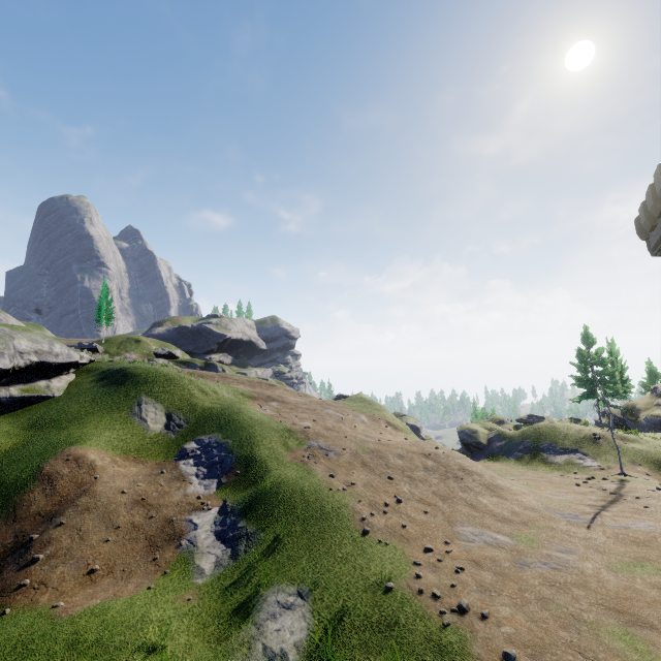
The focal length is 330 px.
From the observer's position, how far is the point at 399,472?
17.8 m

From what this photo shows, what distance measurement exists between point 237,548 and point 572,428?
95.0 feet

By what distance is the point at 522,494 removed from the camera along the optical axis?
1733 cm

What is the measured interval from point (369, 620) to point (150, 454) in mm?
16873

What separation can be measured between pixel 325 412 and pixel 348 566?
16.8 meters

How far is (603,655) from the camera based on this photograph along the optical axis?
23.9 feet

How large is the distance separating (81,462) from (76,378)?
1424 centimetres

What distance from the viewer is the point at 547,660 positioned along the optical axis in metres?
7.24

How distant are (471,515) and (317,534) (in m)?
6.87

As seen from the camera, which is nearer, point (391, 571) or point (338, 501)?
point (391, 571)

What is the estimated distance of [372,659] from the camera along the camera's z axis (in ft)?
26.9

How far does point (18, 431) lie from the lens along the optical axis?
2044cm

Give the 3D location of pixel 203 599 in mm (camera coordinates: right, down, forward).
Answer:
(-4103, 8726, 10719)

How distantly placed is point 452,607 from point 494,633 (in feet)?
3.72

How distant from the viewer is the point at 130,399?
24.4 m

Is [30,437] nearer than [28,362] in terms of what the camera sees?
Yes

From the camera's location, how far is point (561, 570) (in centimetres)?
1053

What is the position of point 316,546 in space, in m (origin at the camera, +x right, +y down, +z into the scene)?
(-0.52, 8.08, 12.34)

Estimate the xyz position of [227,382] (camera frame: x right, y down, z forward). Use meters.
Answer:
(-11.37, 5.77, 36.56)

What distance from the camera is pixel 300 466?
17891 mm

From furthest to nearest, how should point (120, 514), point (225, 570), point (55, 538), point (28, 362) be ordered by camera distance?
point (28, 362)
point (120, 514)
point (55, 538)
point (225, 570)

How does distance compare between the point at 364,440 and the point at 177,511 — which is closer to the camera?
the point at 177,511

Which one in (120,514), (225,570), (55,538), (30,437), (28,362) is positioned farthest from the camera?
(28,362)
